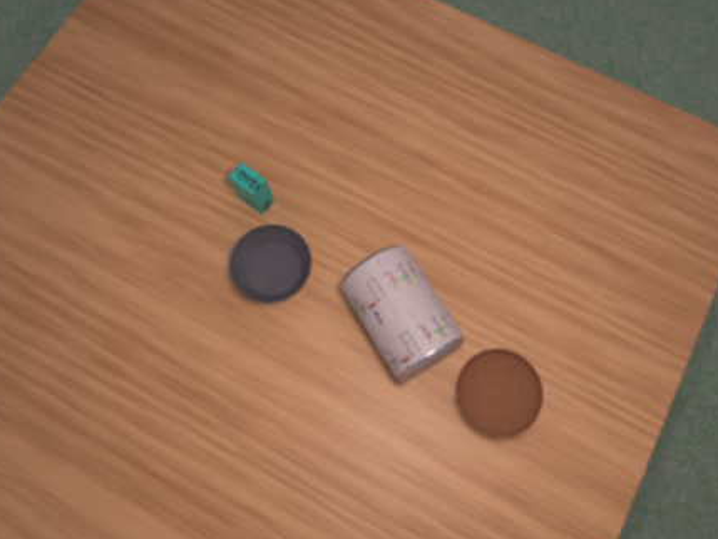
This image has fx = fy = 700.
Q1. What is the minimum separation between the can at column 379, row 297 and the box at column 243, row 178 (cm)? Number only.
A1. 11.8

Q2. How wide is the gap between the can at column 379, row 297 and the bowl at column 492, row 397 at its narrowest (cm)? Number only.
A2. 1.4

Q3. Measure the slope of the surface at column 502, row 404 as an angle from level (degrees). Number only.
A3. 0

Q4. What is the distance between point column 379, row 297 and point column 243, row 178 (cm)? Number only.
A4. 18.0

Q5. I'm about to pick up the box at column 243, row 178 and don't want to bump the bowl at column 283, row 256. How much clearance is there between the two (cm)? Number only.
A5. 1.9

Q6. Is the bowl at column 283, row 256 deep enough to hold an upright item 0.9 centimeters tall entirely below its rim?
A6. Yes

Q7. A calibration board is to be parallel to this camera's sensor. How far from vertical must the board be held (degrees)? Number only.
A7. 74

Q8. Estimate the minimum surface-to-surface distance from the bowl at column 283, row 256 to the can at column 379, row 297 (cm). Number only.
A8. 3.6

